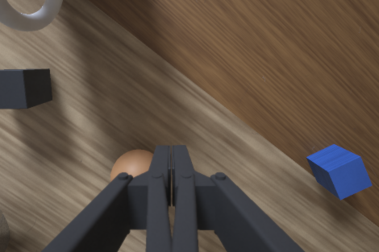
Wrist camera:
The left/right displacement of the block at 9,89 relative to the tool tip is 110 mm to the left.
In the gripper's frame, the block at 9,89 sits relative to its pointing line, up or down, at 46 mm up.
